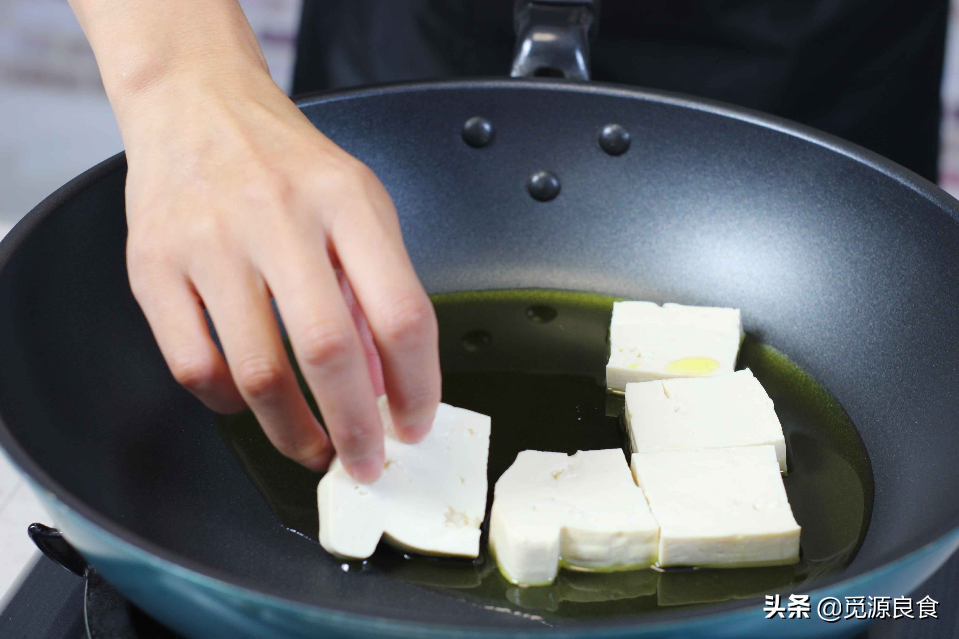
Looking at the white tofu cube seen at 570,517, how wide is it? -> 52 mm.
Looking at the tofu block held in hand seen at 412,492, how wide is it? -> 57 mm.
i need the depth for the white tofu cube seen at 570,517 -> 450 mm.
